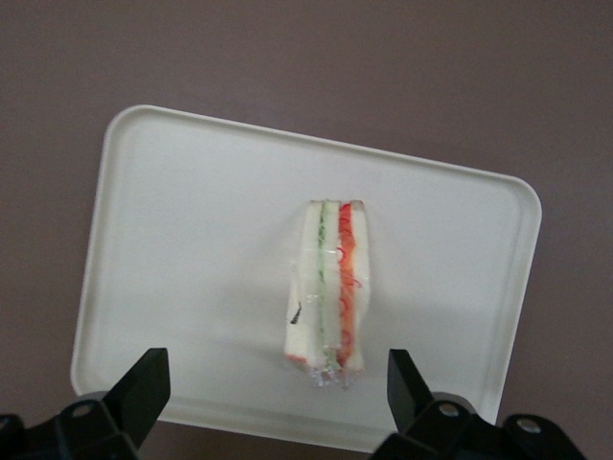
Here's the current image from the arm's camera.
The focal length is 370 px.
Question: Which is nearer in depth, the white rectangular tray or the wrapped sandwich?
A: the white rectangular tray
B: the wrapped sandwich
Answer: B

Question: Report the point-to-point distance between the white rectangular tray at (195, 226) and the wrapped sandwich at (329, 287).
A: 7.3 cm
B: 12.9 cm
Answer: B

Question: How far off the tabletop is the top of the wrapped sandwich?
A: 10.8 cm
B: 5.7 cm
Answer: B

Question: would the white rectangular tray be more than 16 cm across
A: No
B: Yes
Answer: B

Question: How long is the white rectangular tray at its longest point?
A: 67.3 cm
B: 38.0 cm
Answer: B

